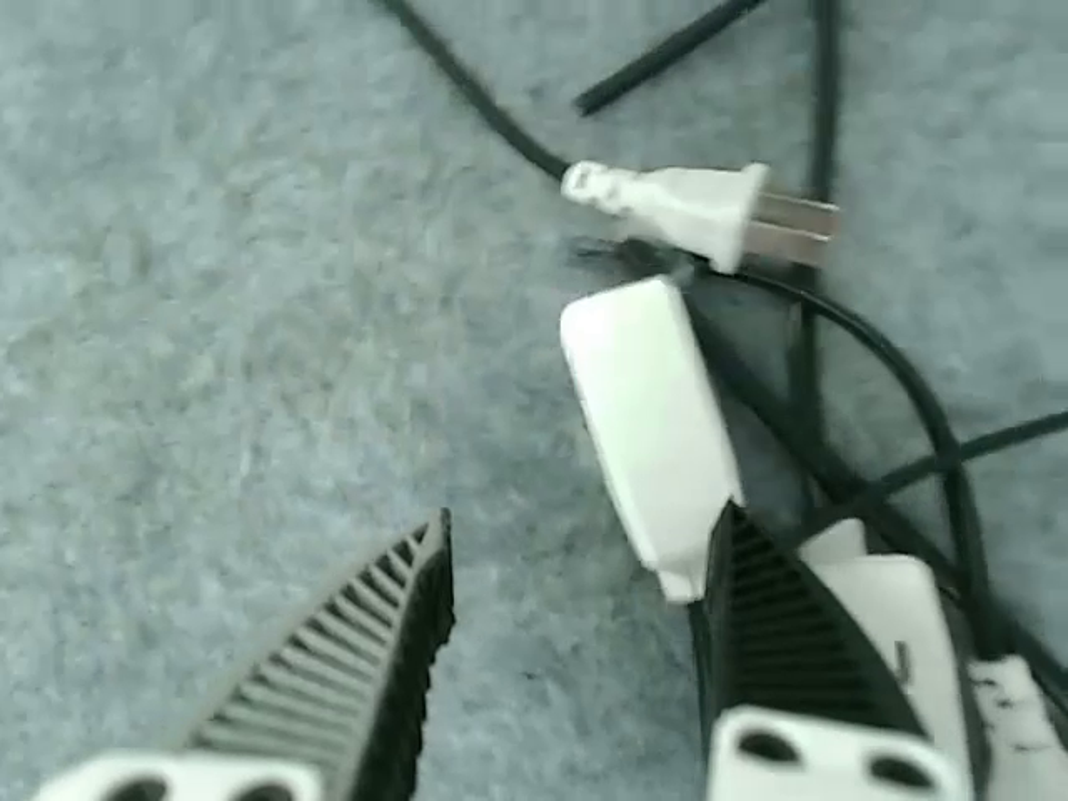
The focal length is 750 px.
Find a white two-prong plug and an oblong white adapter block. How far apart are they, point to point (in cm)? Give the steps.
White two-prong plug: at (691, 202), depth ≈ 14.2 cm
Oblong white adapter block: at (649, 426), depth ≈ 12.5 cm
Offset across the image ≈ 4.3 cm
Depth offset = 14.2 − 12.5 = 1.7 cm
Total distance = √(offset across the image² + depth offset²) = √(4.3² + 1.7²) = 4.6 cm
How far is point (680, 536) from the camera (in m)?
0.12
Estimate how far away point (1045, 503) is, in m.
0.15
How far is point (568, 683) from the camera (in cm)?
14.8
